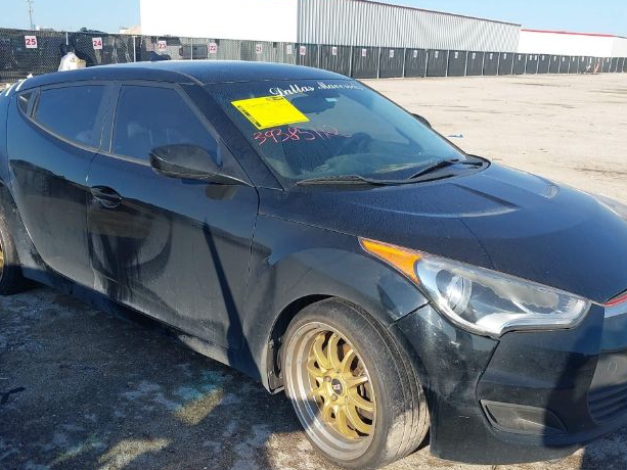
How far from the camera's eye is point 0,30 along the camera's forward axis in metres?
22.8

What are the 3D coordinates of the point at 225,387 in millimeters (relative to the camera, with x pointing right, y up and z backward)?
(-460, -800, -3539)

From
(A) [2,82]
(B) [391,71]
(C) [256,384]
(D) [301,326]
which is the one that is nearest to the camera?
(D) [301,326]

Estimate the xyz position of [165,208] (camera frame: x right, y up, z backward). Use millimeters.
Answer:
(-727, 127, -3336)

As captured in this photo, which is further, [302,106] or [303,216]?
[302,106]

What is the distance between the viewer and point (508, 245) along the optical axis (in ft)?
8.72

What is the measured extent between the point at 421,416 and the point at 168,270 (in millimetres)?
1476

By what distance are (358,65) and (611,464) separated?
3788cm

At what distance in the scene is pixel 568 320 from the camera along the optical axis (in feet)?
8.05

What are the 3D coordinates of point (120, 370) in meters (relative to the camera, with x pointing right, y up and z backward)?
(-1.05, -0.74, -3.68)

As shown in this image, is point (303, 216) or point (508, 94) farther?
point (508, 94)

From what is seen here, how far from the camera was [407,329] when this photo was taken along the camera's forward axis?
2.49m

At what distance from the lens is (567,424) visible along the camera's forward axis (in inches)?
98.2

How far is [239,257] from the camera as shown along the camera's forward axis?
3.05 metres

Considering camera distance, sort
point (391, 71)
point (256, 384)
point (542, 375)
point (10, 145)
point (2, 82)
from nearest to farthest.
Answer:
1. point (542, 375)
2. point (256, 384)
3. point (10, 145)
4. point (2, 82)
5. point (391, 71)

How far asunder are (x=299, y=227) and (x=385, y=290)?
520 mm

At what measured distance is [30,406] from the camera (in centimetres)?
330

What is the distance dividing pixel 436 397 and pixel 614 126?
56.3 ft

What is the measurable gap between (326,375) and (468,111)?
18.6m

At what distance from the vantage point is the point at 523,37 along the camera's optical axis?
75783 millimetres

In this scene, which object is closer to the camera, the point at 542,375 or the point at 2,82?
the point at 542,375

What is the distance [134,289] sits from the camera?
3.59 m

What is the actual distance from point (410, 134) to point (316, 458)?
6.35 feet
